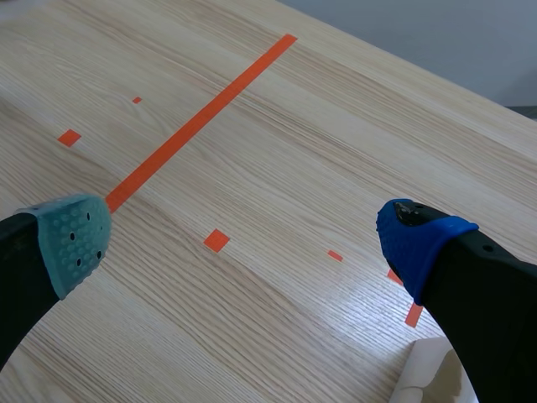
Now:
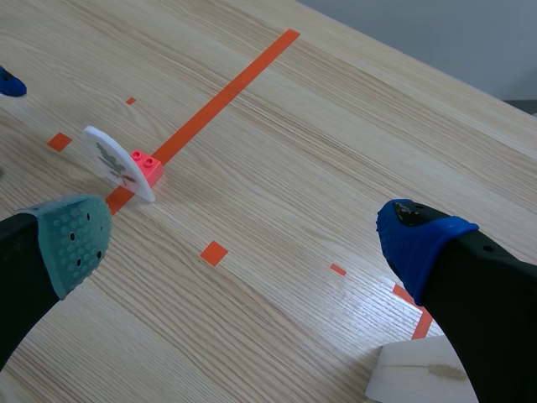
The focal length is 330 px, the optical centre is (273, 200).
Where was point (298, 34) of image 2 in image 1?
[295, 39]
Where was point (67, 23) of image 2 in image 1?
[76, 28]
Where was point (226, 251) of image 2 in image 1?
[228, 238]
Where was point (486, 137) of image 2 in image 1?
[475, 133]
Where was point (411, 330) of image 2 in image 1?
[405, 311]
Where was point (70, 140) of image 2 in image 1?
[80, 136]
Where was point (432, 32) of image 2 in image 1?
[426, 40]
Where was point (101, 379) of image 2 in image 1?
[110, 357]
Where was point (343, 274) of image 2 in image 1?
[340, 259]
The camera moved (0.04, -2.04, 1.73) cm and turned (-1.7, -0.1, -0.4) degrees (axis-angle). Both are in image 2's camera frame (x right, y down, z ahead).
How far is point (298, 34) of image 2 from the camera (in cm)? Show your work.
Same point in image 1: (295, 39)
Lens distortion: small
Corrected for the turn = (295, 39) rotated by (1.7, 0.1, 0.4) degrees = (297, 27)
Parallax in y = 27 - 34 = -7 px, too small to triangulate
Depth by eye ≈ 46.6 cm
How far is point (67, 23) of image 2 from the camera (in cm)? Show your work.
Same point in image 1: (76, 28)
Lens distortion: small
Corrected for the turn = (76, 28) rotated by (1.7, 0.1, 0.4) degrees = (75, 14)
Parallax in y = 14 - 23 = -9 px, too small to triangulate
Depth by eye ≈ 43.7 cm
